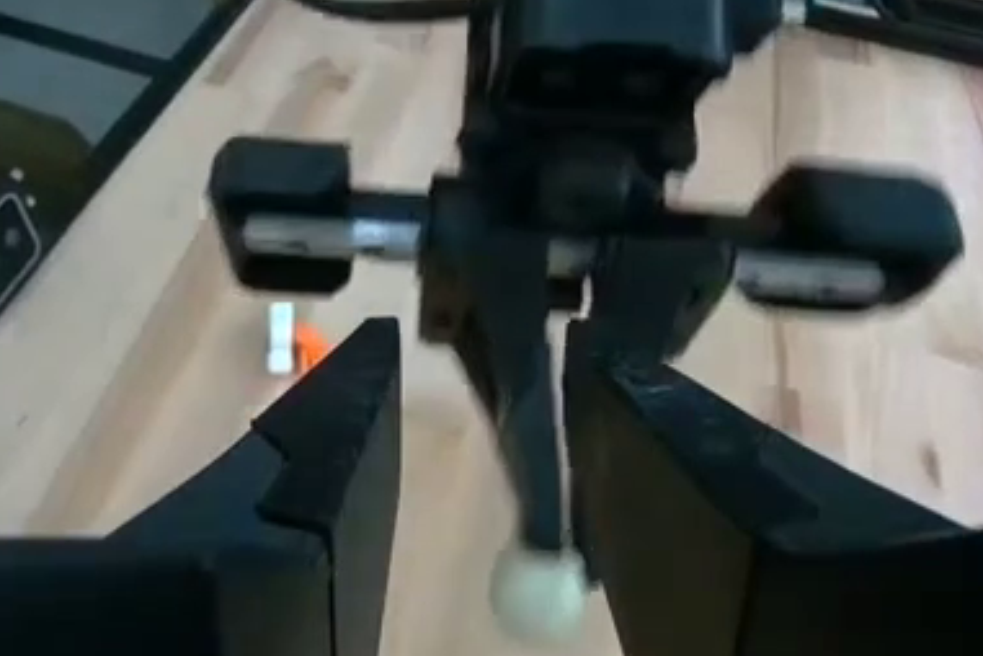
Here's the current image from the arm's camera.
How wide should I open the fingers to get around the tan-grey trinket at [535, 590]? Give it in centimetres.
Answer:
2.1
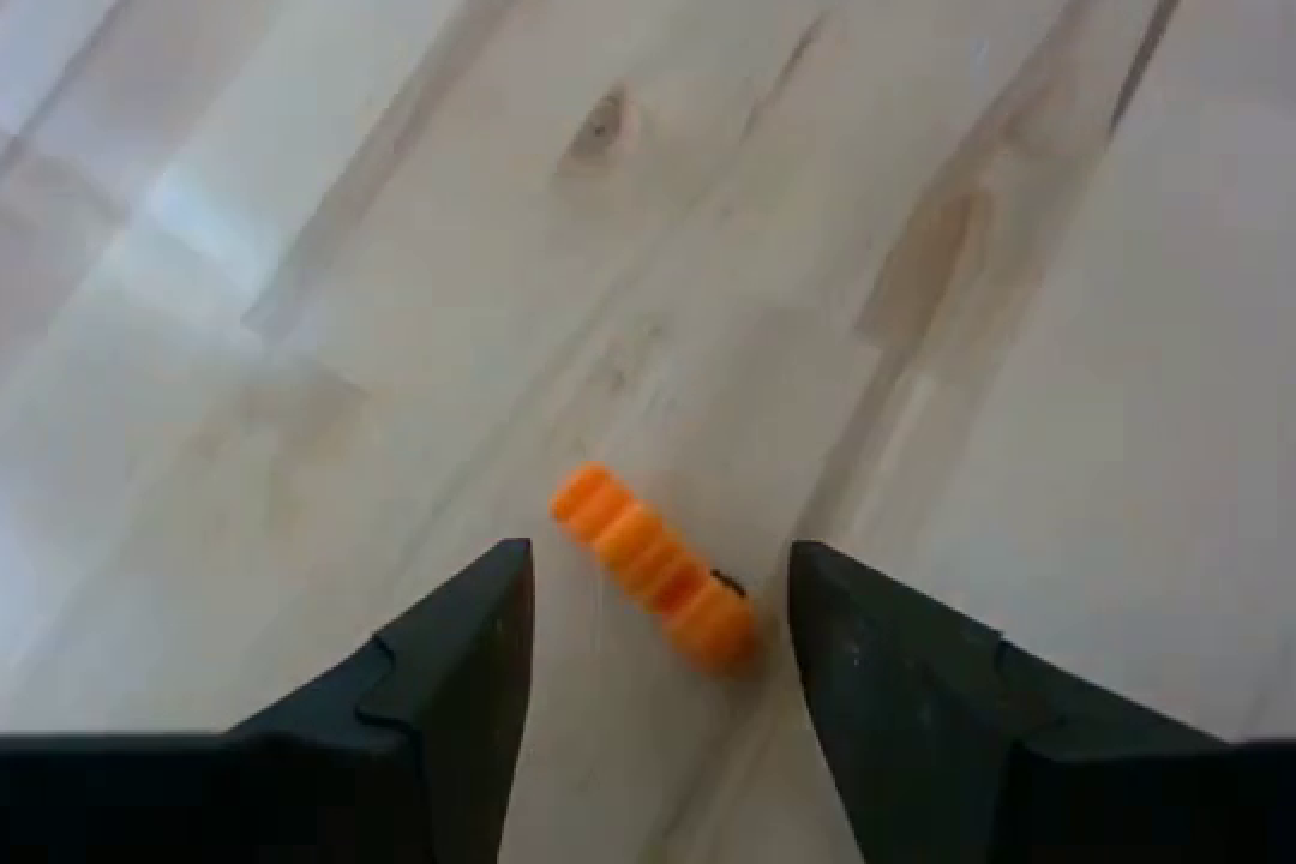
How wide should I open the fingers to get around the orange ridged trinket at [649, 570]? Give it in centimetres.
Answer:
1.2
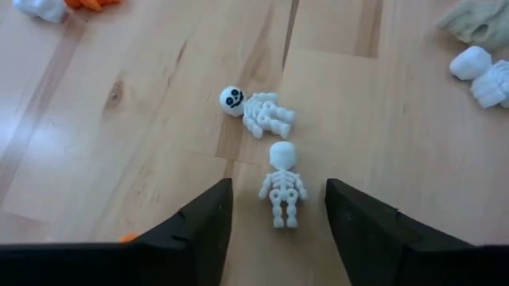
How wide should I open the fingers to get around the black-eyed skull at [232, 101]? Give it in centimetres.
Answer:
1.0
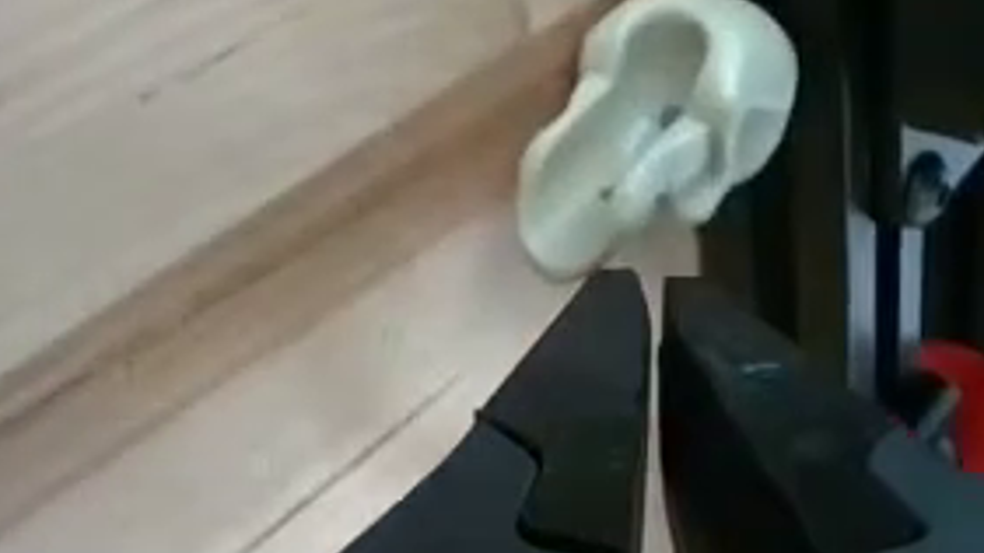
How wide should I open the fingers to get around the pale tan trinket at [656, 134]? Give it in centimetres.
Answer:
1.9
